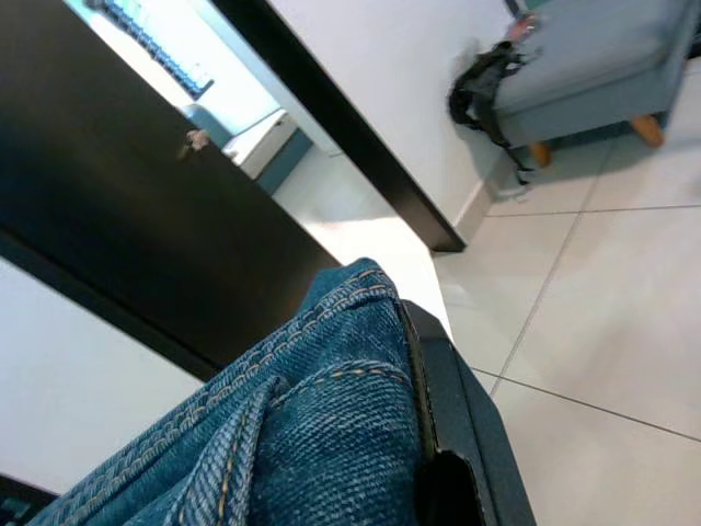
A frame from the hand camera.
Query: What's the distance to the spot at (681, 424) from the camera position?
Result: 0.804 metres.
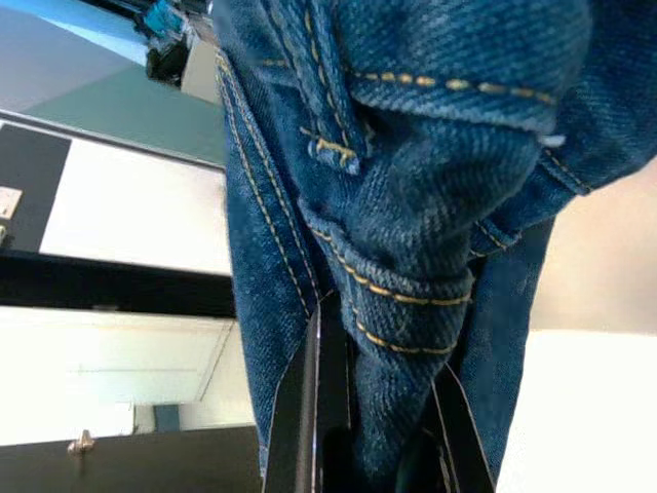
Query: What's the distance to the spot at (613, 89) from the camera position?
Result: 0.078 metres.
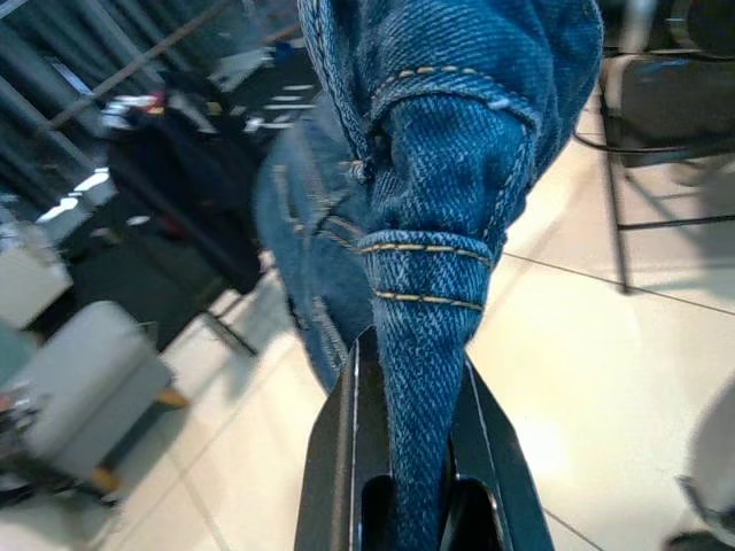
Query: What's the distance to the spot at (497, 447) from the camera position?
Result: 0.068 metres.
